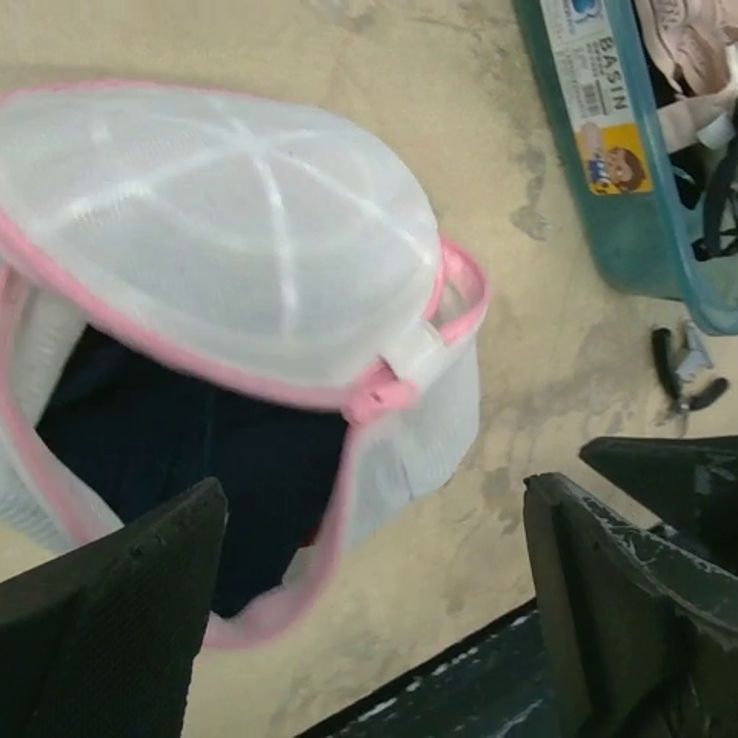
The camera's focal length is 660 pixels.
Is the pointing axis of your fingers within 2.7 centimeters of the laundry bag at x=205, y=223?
no
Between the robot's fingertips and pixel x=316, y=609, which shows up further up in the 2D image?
the robot's fingertips
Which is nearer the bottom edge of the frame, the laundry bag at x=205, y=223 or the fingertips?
the fingertips
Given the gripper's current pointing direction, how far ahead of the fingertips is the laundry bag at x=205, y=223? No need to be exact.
around 8 centimeters
